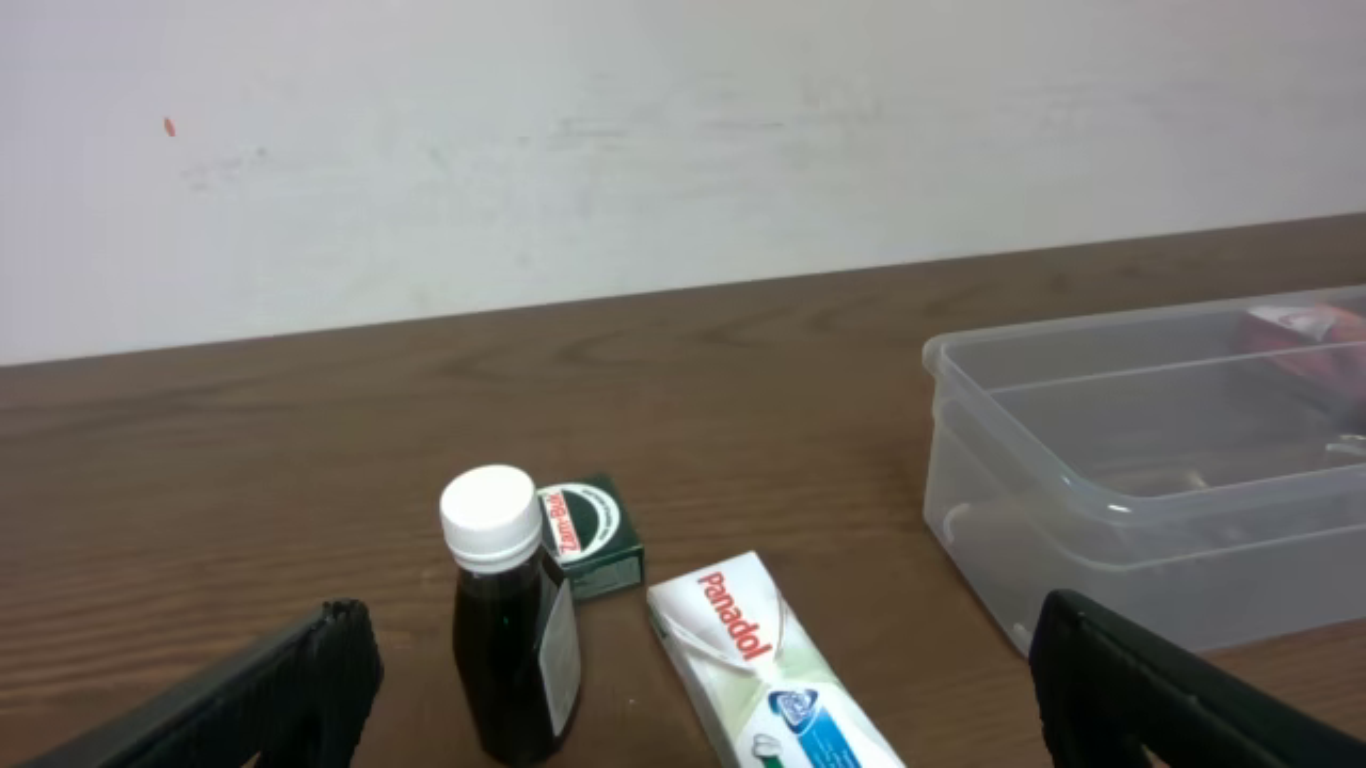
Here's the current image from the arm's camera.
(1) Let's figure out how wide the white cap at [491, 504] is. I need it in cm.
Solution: 2.7 cm.
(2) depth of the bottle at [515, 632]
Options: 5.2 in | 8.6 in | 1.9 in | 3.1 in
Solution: 8.6 in
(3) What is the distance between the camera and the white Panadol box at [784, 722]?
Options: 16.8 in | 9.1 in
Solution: 9.1 in
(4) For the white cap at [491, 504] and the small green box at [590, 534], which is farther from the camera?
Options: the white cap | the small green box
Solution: the small green box
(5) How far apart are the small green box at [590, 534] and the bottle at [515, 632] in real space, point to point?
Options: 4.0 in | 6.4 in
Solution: 4.0 in
